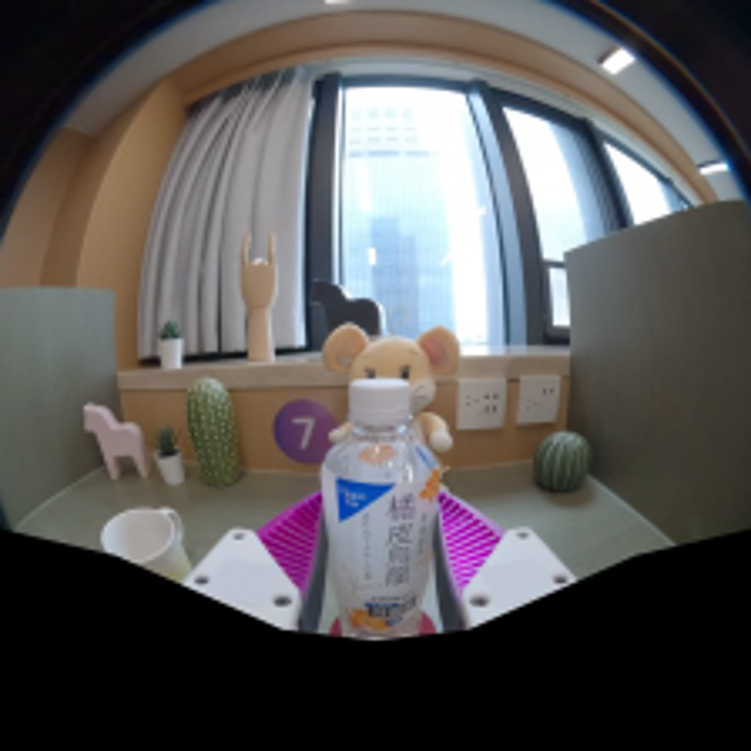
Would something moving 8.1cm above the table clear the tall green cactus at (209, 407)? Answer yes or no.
no

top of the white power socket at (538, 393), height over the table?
16.2cm

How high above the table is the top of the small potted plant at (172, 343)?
28.9cm

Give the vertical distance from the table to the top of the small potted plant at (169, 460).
9.9cm

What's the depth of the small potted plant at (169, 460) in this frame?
40.2cm

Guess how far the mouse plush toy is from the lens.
40.3cm

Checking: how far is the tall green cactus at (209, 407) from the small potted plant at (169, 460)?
14.3cm

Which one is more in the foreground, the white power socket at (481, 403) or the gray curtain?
the white power socket

